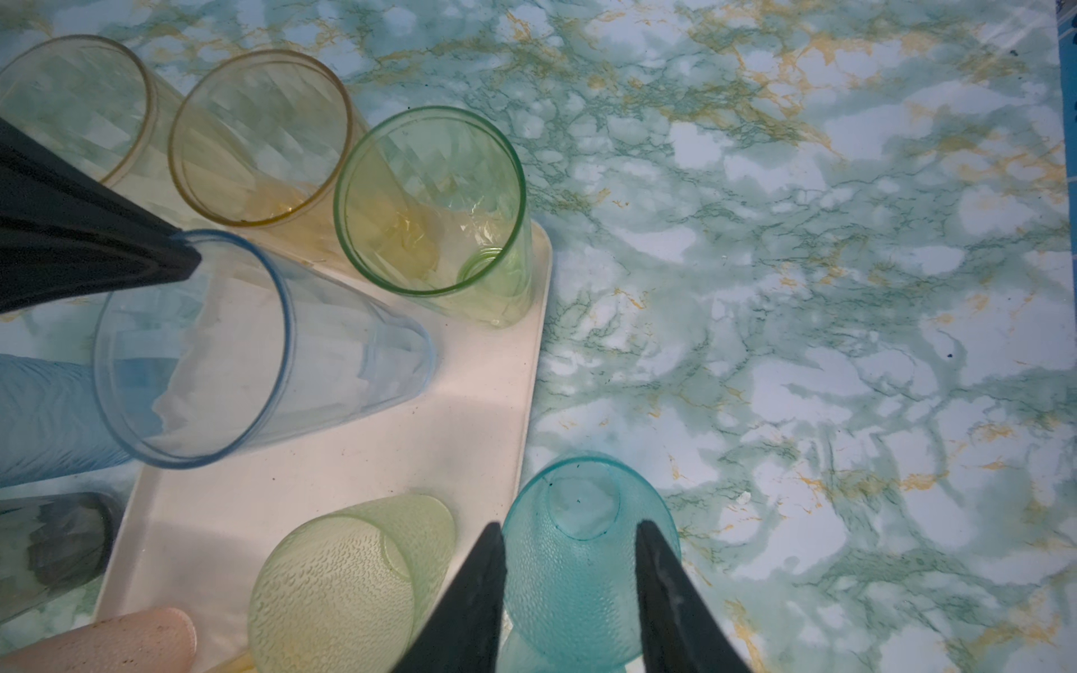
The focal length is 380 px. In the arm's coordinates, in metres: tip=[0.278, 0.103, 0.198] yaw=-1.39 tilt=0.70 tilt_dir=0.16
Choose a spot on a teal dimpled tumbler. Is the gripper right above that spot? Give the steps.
Teal dimpled tumbler: pixel (555, 585)
Spot straight below the gripper: (558, 492)
Gap right in the picture ≈ -0.002 m
Gap up in the picture ≈ -0.036 m
Picture right, in the arm's axes = (cos(yaw), sin(yaw)) = (cos(-1.39), sin(-1.39)) = (0.180, -0.984)
Picture up, in the arm's axes = (-sin(yaw), cos(yaw)) = (0.984, 0.180)
Move = gap right × picture right + gap up × picture up = -0.002 × (0.180, -0.984) + (-0.036) × (0.984, 0.180) = (-0.036, -0.005) m
Target = tip + move = (0.278, 0.103) + (-0.036, -0.005) = (0.242, 0.098) m
Length of the move = √((-0.036)² + (-0.005)²) = 0.036 m
Lined up (within 0.02 m)? 0.036 ≥ 0.02, so no
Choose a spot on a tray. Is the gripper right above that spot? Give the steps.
Tray: pixel (207, 520)
Spot straight below the gripper: (558, 492)
Gap right in the picture ≈ -0.253 m
Gap up in the picture ≈ -0.036 m
Picture right, in the arm's axes = (cos(yaw), sin(yaw)) = (cos(-1.39), sin(-1.39)) = (0.180, -0.984)
Picture up, in the arm's axes = (-sin(yaw), cos(yaw)) = (0.984, 0.180)
Move = gap right × picture right + gap up × picture up = -0.253 × (0.180, -0.984) + (-0.036) × (0.984, 0.180) = (-0.081, 0.242) m
Target = tip + move = (0.278, 0.103) + (-0.081, 0.242) = (0.197, 0.345) m
Length of the move = √((-0.081)² + 0.242²) = 0.255 m
Lined up (within 0.02 m)? 0.255 ≥ 0.02, so no
